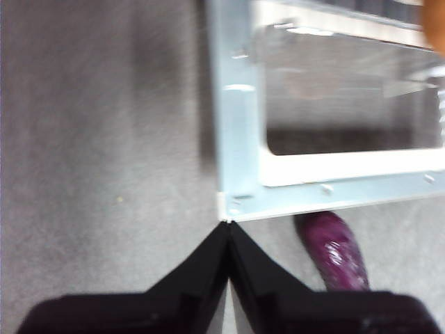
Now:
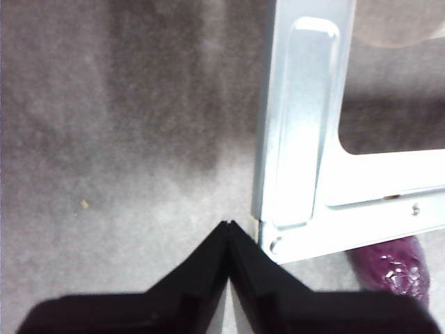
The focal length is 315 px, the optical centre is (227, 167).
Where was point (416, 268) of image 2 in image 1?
[348, 244]
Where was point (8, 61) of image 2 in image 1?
[82, 115]
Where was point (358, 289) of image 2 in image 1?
[318, 275]
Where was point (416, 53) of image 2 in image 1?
[325, 101]
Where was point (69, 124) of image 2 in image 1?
[112, 150]
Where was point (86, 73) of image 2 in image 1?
[122, 120]
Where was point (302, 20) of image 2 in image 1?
[234, 85]
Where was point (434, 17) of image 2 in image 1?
[333, 77]
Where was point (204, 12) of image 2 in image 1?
[187, 84]
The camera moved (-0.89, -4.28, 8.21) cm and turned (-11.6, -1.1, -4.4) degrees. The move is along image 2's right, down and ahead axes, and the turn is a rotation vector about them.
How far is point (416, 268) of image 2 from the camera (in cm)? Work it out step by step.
Same point in image 1: (348, 244)
Lens distortion: small
Corrected for the turn = (348, 244) rotated by (11.6, 1.1, 4.4) degrees = (347, 188)
Disparity in y = 188 - 268 = -80 px
Pixels from centre = 188 - 167 = 21 px
Depth = (focal length × move down - pixels from centre × move ahead) / disparity = (315 × (-4.28) - 21 × 8.21) / (-80) = (-1348.2 - 172.41) / (-80) = -1520.61 / (-80) = 19.0 cm
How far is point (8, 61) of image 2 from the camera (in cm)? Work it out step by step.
Same point in image 1: (82, 115)
Lens distortion: small
Corrected for the turn = (82, 115) rotated by (11.6, 1.1, 4.4) degrees = (88, 35)
Disparity in x = 88 - 8 = 80 px
Pixels from centre = 88 - 227 = -139 px
Depth = (focal length × move right - pixels from centre × move ahead) / disparity = (315 × (-0.89) - (-139) × 8.21) / 80 = (-280.35 - (-1141.19)) / 80 = 860.84 / 80 = 10.8 cm
